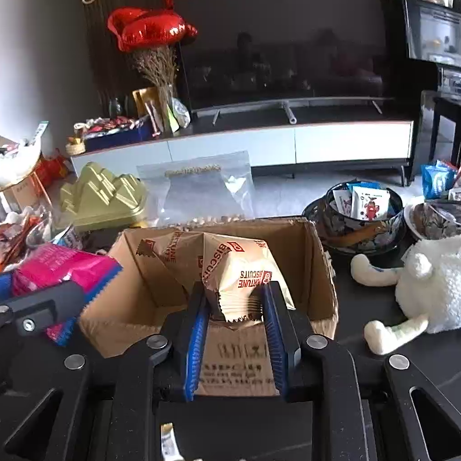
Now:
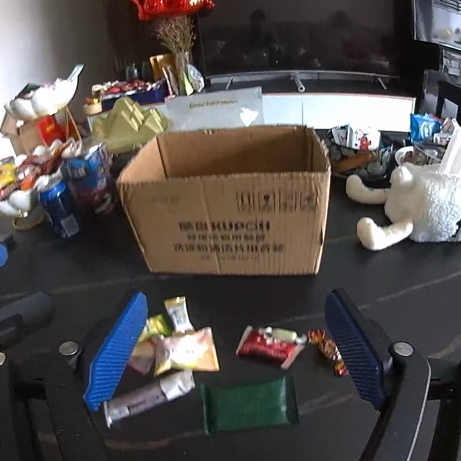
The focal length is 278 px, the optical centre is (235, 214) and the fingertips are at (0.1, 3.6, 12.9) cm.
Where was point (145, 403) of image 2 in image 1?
out of view
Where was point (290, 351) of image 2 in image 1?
out of view
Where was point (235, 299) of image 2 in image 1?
[226, 424]
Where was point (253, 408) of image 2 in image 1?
out of view
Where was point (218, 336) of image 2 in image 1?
out of view
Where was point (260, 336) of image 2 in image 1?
out of view
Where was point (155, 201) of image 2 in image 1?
[121, 342]
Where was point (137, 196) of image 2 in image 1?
[100, 335]
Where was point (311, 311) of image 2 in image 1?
[310, 438]
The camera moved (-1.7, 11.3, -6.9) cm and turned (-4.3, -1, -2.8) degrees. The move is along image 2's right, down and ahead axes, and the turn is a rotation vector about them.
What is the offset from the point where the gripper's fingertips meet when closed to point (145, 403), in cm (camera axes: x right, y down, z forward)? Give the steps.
Match in image 1: out of view, so can't triangulate
Depth ≈ 21.6 cm
Right of the camera ≈ -8.9 cm
Down from the camera ≈ 18.6 cm
From the fingertips = (right, down, depth) - fingertips = (-8.9, 18.6, 21.6) - (0.1, 3.6, 12.9) = (-9.0, 15.0, 8.7) cm
Between the fingers? no
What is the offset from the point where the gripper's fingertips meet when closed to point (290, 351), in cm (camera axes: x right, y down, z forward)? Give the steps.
Match in image 1: out of view, so can't triangulate
Depth ≈ 25.2 cm
Right of the camera ≈ 5.5 cm
Down from the camera ≈ 13.8 cm
From the fingertips = (right, down, depth) - fingertips = (5.5, 13.8, 25.2) - (0.1, 3.6, 12.9) = (5.4, 10.2, 12.3) cm
Between the fingers? no
